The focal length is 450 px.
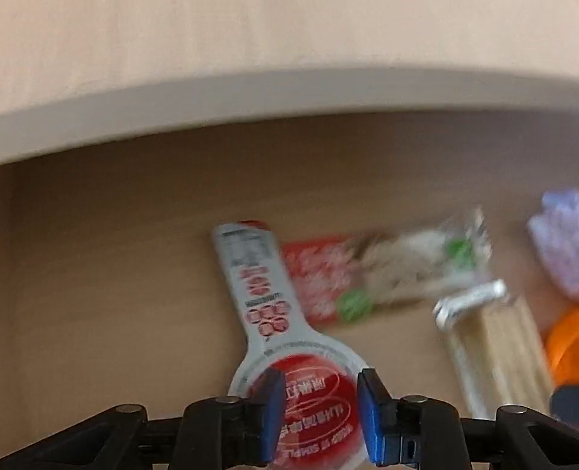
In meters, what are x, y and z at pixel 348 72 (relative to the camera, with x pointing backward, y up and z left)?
(-0.108, 0.041, -0.014)

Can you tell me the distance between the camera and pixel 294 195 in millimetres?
223

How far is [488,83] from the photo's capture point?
0.395 feet

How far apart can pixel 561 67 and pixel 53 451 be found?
0.589 ft

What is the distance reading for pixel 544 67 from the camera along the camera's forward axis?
12.3 cm

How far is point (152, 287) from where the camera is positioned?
0.197m

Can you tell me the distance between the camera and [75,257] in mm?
197

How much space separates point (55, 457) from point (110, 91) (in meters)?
0.080

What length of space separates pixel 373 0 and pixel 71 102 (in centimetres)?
8.9

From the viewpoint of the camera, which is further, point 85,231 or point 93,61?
point 85,231

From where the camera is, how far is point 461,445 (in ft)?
0.244

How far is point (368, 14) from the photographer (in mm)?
117

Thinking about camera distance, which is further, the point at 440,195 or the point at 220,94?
the point at 440,195

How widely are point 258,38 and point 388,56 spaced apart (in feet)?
0.111

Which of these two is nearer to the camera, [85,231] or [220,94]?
[220,94]

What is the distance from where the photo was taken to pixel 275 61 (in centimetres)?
10.3

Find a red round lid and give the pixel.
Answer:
(294,378)

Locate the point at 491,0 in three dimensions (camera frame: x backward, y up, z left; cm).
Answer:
(-13.4, 8.7, -7.1)
